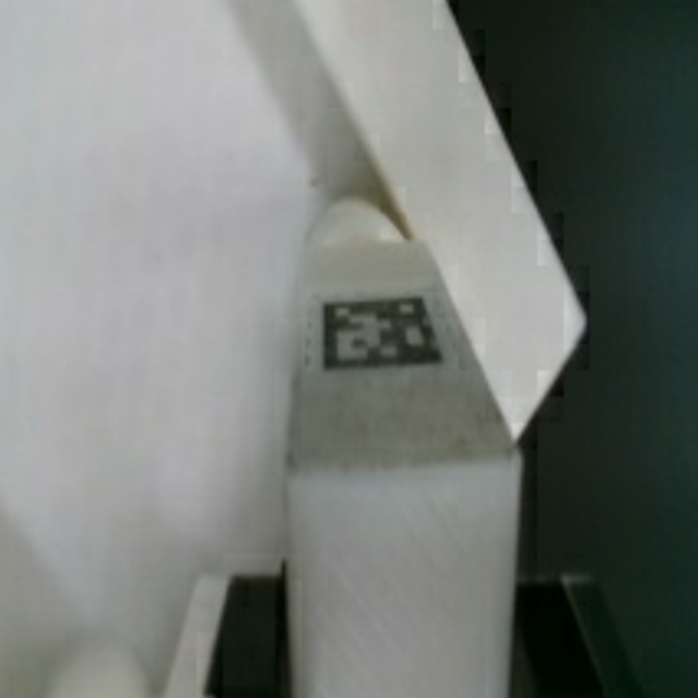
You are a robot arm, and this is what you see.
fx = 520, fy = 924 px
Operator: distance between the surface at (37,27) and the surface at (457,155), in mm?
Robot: 116
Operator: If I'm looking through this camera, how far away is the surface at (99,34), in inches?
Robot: 5.7
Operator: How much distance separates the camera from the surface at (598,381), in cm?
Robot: 17.8
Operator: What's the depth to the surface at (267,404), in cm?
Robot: 16.6
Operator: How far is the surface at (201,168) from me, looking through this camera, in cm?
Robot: 15.4
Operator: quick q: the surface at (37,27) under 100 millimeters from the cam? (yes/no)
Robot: no
